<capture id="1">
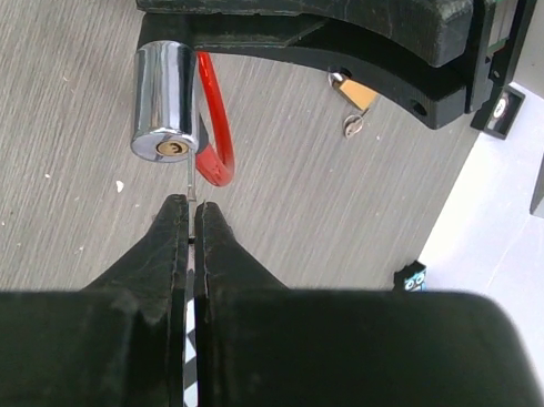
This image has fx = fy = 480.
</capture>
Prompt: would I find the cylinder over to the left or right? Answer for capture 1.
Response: Left

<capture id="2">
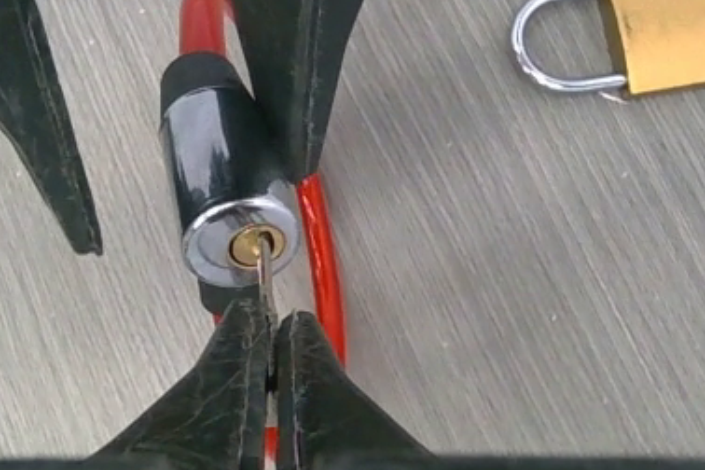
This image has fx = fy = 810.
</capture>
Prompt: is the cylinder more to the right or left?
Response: Left

